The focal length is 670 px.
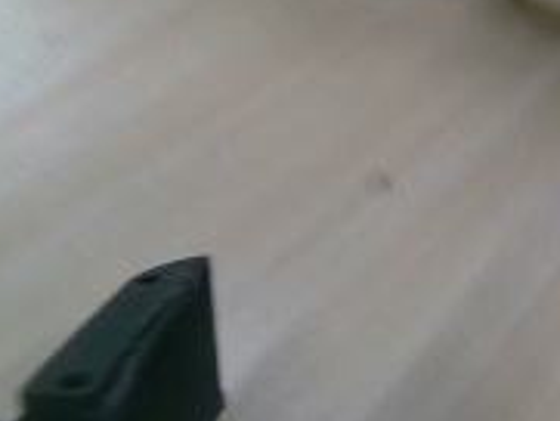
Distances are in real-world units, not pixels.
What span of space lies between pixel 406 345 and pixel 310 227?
1.29 inches

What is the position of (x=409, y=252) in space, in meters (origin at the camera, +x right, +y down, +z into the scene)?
(0.028, 0.009, 0.142)

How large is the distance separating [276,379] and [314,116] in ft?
0.221

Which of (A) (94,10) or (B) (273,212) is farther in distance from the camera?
(A) (94,10)

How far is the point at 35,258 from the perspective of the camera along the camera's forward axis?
5.36 inches

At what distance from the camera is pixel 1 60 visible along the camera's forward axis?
0.547 ft

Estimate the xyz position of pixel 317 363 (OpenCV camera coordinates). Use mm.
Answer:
(7, 29, 126)

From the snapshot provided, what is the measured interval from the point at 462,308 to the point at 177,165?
0.069 m

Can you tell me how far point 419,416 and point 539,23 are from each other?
128mm

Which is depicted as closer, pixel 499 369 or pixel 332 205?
pixel 499 369

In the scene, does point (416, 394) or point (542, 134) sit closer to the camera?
point (416, 394)

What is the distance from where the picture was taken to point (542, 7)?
196 mm

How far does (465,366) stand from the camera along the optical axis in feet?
0.413

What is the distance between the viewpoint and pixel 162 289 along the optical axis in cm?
8.8

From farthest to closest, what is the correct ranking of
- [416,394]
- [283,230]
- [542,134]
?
[542,134]
[283,230]
[416,394]

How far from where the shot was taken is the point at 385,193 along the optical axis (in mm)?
151

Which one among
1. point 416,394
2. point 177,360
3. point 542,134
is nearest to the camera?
point 177,360

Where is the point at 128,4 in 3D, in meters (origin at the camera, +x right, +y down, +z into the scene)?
(-0.037, -0.052, 0.181)

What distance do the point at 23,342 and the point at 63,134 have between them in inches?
1.94

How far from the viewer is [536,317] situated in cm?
13.3

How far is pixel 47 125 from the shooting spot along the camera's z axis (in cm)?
15.6

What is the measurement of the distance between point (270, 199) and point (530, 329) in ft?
0.202

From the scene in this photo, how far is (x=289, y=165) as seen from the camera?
0.154 metres
